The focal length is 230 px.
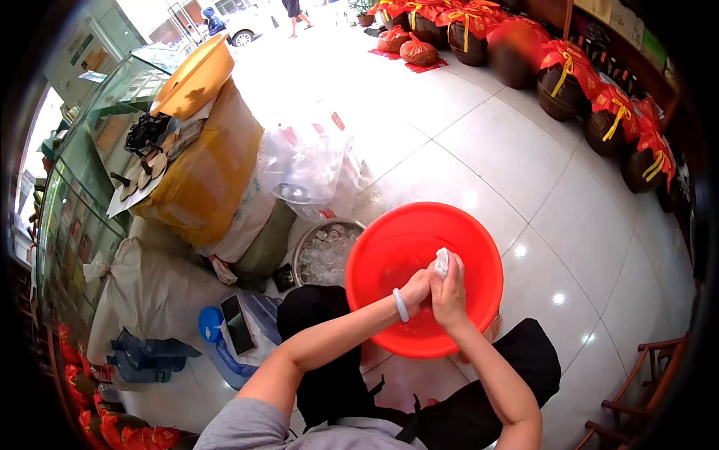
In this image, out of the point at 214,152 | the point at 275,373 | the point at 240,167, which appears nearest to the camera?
the point at 275,373

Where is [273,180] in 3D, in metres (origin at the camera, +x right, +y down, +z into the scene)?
(-0.308, -0.163, 0.790)

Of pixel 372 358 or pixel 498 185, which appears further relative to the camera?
pixel 498 185

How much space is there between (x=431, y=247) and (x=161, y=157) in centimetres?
89.7

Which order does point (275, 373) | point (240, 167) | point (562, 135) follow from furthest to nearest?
point (562, 135) → point (240, 167) → point (275, 373)

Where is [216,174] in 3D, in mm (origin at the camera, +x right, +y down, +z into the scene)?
(-371, -133, 510)

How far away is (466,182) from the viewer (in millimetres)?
878

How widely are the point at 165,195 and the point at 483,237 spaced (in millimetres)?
762

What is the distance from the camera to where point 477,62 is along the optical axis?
1037mm

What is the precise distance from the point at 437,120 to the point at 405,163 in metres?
0.304

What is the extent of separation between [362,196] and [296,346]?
732 mm

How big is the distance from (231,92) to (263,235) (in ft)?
1.694

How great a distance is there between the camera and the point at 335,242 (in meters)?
0.788

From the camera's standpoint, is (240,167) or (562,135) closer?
(240,167)

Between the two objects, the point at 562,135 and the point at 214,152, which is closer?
the point at 214,152

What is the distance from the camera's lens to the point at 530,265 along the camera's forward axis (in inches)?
25.92

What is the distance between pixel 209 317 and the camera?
0.513 meters

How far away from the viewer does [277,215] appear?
84.5 centimetres

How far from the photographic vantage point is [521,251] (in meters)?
0.687

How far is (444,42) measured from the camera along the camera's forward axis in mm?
1105

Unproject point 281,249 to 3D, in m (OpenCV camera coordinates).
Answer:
(-0.309, 0.098, 0.891)

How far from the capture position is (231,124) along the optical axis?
1.757 ft

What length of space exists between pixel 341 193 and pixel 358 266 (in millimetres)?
347
